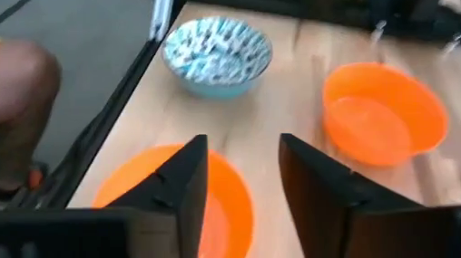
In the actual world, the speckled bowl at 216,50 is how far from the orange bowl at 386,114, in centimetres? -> Approx. 21.7 centimetres.
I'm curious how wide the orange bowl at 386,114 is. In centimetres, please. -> Approx. 12.0 centimetres.
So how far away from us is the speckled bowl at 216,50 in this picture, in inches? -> Approx. 15.0 inches.
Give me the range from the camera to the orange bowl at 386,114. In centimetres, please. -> Approx. 34.3 centimetres.
